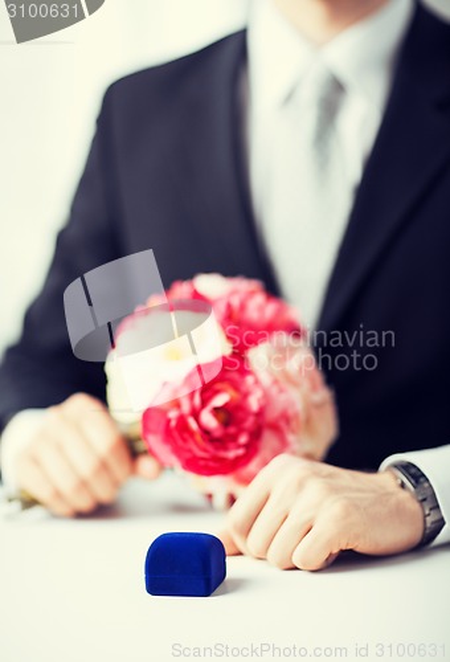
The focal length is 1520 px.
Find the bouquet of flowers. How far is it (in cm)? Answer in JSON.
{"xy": [220, 383], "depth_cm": 119.1}
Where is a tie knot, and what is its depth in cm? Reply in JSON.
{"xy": [320, 90], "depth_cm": 126.5}
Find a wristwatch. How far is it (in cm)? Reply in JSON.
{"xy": [421, 495], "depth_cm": 114.8}
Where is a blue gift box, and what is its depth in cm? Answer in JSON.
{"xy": [184, 564], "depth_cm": 114.0}
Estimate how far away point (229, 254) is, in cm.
125.3
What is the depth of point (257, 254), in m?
1.250
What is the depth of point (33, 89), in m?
1.293
